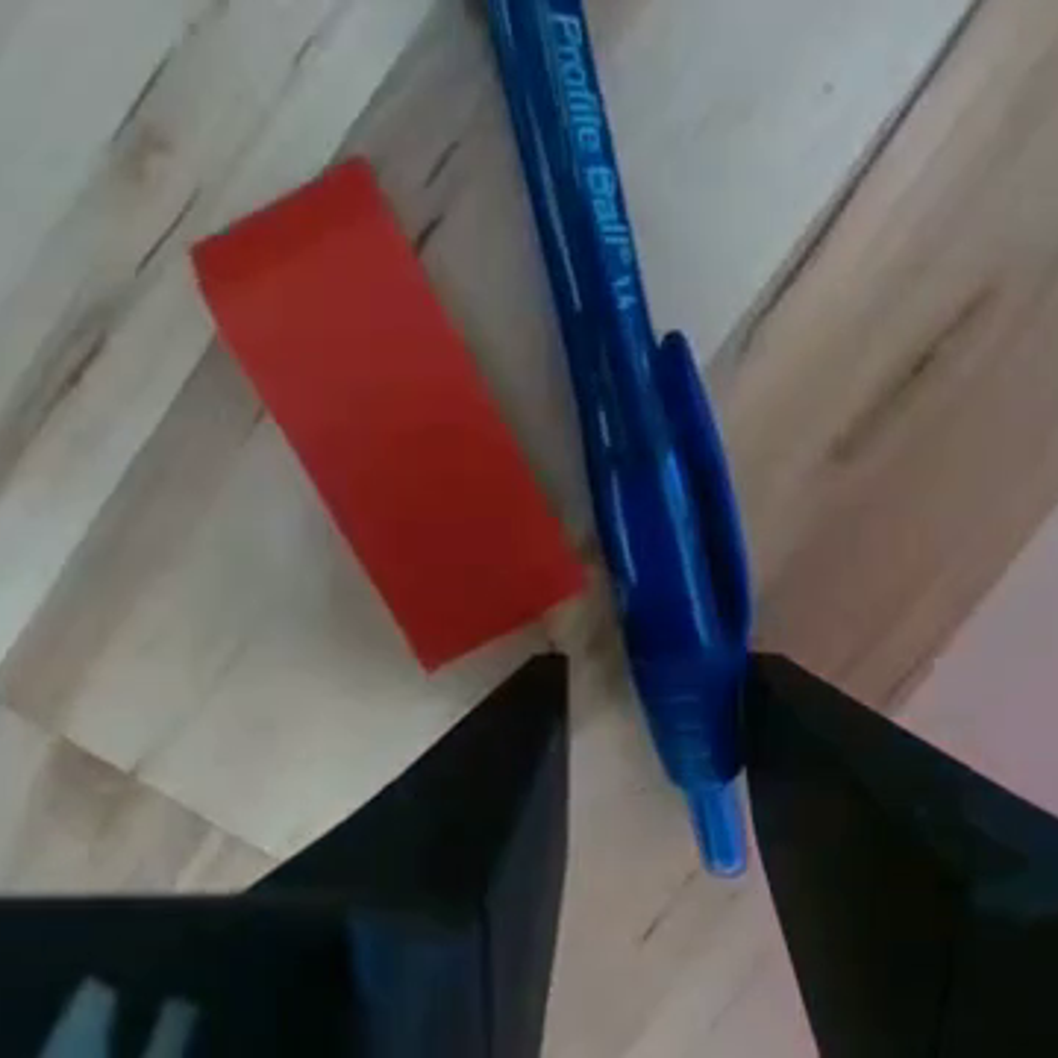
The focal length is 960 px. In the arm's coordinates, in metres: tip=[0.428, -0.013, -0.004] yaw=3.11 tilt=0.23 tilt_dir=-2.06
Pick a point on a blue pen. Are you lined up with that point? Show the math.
Blue pen: pixel (612, 351)
Where the gripper would land: (669, 695)
Error right in the image ≈ -0.007 m
Error up in the image ≈ 0.039 m
Image right, in the arm's axes = (cos(yaw), sin(yaw)) = (cos(3.11), sin(3.11)) = (-1.000, 0.032)
Image up, in the arm's axes = (-sin(yaw), cos(yaw)) = (-0.032, -1.000)
Move = error right × image right + error up × image up = -0.007 × (-1.000, 0.032) + 0.039 × (-0.032, -1.000) = (0.006, -0.039) m
Goal = tip + move = (0.428, -0.013) + (0.006, -0.039) = (0.434, -0.052) m
Length of the move = √(0.006² + (-0.039)²) = 0.039 m
Lined up (within 0.02 m)? 0.039 ≥ 0.02, so no
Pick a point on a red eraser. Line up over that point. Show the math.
Red eraser: pixel (389, 412)
Where the gripper would land: (669, 695)
Error right in the image ≈ -0.030 m
Error up in the image ≈ 0.032 m
Image right, in the arm's axes = (cos(yaw), sin(yaw)) = (cos(3.11), sin(3.11)) = (-1.000, 0.032)
Image up, in the arm's axes = (-sin(yaw), cos(yaw)) = (-0.032, -1.000)
Move = error right × image right + error up × image up = -0.030 × (-1.000, 0.032) + 0.032 × (-0.032, -1.000) = (0.029, -0.033) m
Goal = tip + move = (0.428, -0.013) + (0.029, -0.033) = (0.457, -0.046) m
Length of the move = √(0.029² + (-0.033)²) = 0.044 m
Lined up before the move (within 0.02 m)? 0.044 ≥ 0.02, so no
